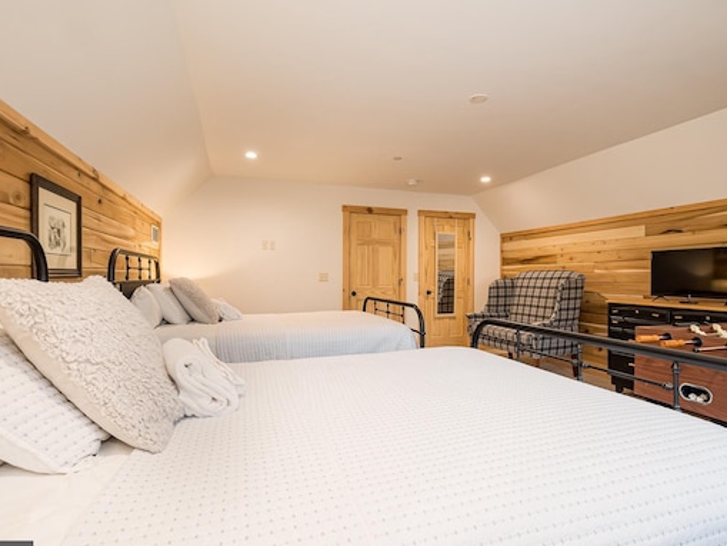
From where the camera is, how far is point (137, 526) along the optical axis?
653 millimetres

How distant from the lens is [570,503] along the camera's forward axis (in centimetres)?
70

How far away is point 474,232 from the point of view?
226 inches

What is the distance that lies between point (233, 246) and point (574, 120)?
3.74 metres

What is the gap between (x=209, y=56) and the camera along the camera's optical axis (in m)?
2.16

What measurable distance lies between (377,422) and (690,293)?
3.60 meters

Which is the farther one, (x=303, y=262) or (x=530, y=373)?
(x=303, y=262)

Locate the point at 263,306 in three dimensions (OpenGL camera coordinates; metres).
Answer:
(-1.18, -0.40, -4.86)

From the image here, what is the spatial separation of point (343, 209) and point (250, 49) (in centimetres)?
309

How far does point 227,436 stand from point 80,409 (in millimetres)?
310

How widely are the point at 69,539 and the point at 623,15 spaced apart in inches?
98.2

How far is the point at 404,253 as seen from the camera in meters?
5.42

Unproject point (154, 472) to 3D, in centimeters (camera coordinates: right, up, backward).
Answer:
(-41, -39, -82)

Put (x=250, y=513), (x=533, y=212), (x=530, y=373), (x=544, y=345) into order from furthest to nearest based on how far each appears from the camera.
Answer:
(x=533, y=212) → (x=544, y=345) → (x=530, y=373) → (x=250, y=513)

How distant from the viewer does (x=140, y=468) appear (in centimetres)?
84

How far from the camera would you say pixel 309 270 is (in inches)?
198

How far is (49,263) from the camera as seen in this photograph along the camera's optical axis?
2.00 m

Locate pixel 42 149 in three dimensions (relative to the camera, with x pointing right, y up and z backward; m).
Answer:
(-1.46, 0.57, -1.92)

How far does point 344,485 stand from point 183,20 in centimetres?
207

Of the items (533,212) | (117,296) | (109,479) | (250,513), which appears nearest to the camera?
(250,513)

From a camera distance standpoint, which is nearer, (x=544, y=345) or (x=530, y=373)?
(x=530, y=373)

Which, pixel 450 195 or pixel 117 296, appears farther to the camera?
pixel 450 195

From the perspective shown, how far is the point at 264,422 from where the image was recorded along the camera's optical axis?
3.56 ft
